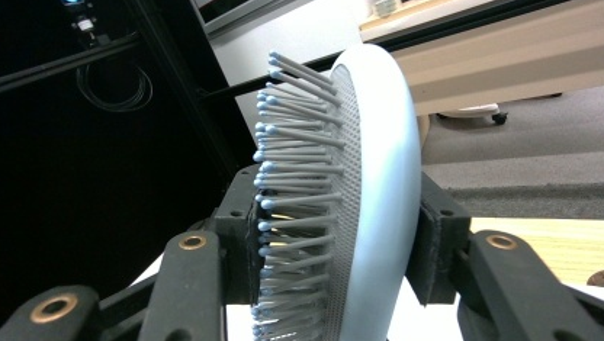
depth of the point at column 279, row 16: 1.291m
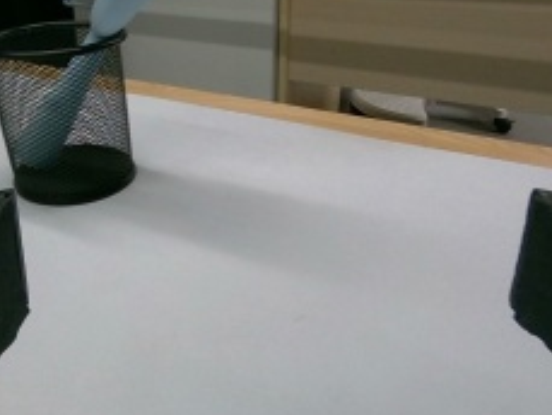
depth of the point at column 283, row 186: 0.348m
